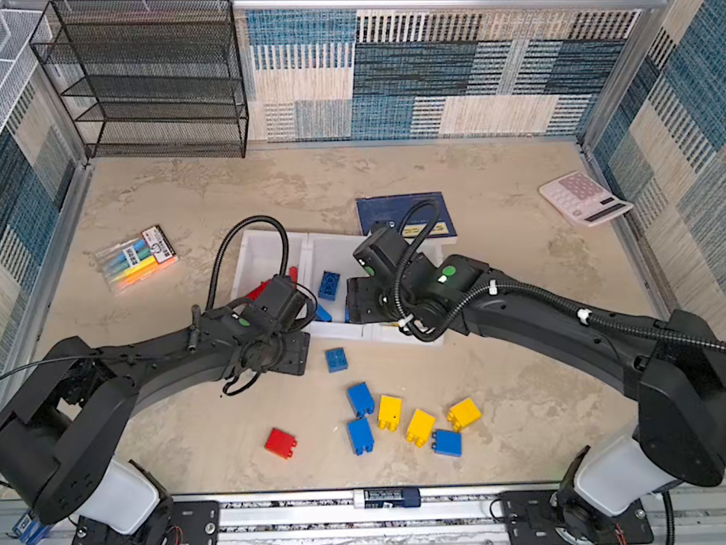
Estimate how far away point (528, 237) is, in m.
1.06
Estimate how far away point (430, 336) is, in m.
0.59
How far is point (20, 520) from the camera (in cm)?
73.3
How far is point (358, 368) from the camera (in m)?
0.90
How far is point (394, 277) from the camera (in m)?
0.66
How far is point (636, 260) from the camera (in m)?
1.08
